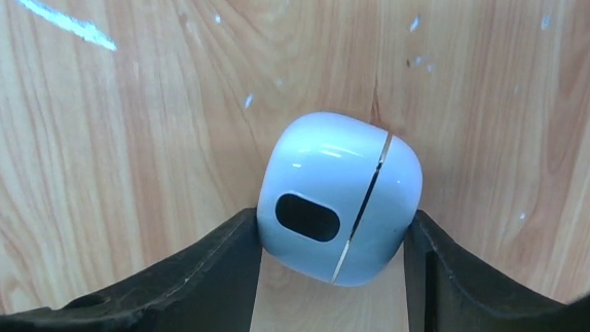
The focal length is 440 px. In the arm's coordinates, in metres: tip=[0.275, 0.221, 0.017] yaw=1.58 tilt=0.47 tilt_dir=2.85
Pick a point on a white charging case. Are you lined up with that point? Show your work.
White charging case: pixel (342, 182)
Going straight down, the gripper lands at: (325, 222)
Offset right in the picture ≈ 0.003 m
Offset up in the picture ≈ 0.025 m
Picture right, in the arm's axes = (cos(yaw), sin(yaw)) = (cos(1.58), sin(1.58)) = (-0.009, 1.000)
Picture up, in the arm's axes = (-sin(yaw), cos(yaw)) = (-1.000, -0.009)
Move = offset right * picture right + offset up * picture up = 0.003 * (-0.009, 1.000) + 0.025 * (-1.000, -0.009) = (-0.025, 0.003) m
Target = tip + move = (0.275, 0.221) + (-0.025, 0.003) = (0.250, 0.224) m
Distance to move = sqrt((-0.025)^2 + 0.003^2) = 0.025 m
Lined up (within 0.02 m)? 0.025 >= 0.02, so no
